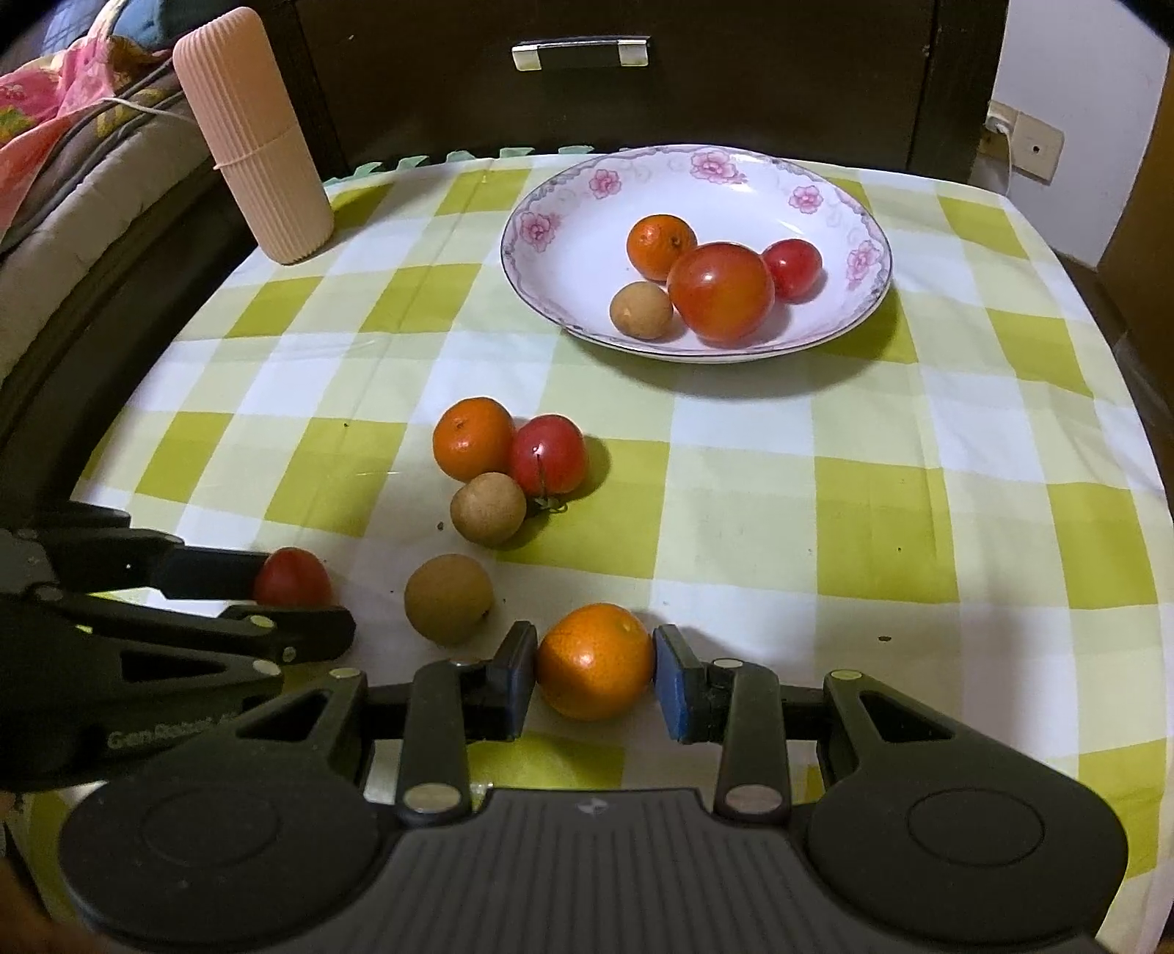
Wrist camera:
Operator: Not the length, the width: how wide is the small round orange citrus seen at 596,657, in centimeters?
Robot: 3.1cm
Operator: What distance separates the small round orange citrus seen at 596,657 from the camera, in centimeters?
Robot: 12.7cm
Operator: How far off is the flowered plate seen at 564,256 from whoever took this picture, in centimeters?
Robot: 25.0cm
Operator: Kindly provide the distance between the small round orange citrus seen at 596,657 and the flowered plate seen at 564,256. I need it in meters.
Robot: 0.202m
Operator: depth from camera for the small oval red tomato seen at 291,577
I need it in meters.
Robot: 0.162m
